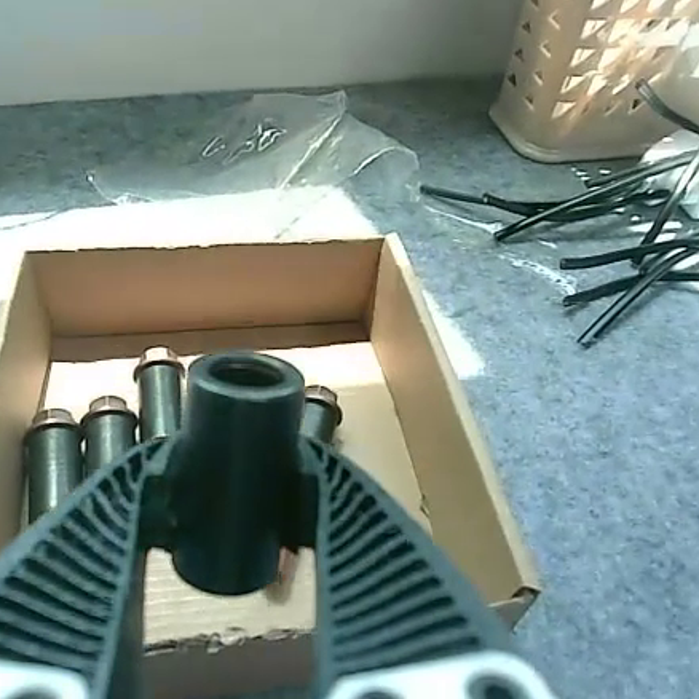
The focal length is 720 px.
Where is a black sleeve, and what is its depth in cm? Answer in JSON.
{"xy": [230, 414], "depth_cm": 10.6}
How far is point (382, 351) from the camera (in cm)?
30.3
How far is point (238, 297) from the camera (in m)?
0.306
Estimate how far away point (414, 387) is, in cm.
26.8
